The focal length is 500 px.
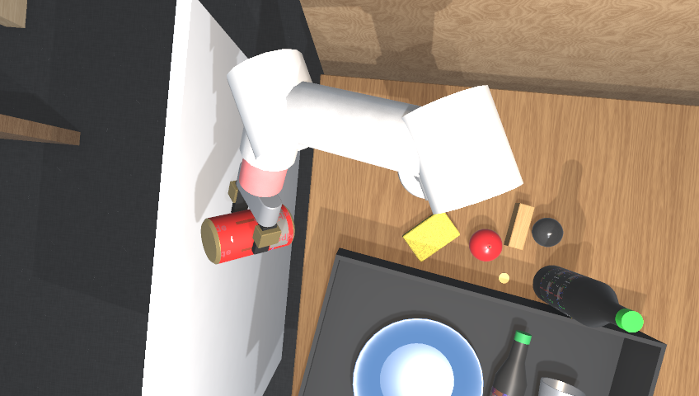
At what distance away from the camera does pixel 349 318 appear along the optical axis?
100.9cm

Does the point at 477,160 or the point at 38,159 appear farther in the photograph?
the point at 38,159

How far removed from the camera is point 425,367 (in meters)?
1.00

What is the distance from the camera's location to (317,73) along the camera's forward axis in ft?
6.06

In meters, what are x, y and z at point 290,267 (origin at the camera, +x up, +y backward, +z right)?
(-0.258, -1.852, -0.218)

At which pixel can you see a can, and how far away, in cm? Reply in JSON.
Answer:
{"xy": [239, 234], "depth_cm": 69.1}

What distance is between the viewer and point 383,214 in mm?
1010

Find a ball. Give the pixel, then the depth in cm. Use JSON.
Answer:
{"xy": [547, 232], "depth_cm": 94.5}

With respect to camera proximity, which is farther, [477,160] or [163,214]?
[163,214]

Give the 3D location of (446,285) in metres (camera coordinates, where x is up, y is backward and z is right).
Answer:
(-0.155, -0.887, 0.172)

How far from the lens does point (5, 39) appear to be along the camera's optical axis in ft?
6.18

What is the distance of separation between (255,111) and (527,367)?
774 mm

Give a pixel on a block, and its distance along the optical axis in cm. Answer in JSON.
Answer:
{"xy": [519, 225], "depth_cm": 96.7}

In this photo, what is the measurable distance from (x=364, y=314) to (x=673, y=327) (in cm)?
61.3

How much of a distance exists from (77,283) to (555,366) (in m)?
1.68

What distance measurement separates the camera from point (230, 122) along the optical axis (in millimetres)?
902

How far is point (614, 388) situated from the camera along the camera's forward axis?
3.217ft

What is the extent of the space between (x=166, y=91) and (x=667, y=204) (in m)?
1.63

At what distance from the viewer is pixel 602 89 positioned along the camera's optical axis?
3.586 feet

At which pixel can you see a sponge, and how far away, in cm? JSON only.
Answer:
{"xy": [430, 235], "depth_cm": 98.0}

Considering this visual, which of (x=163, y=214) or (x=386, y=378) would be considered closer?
(x=163, y=214)
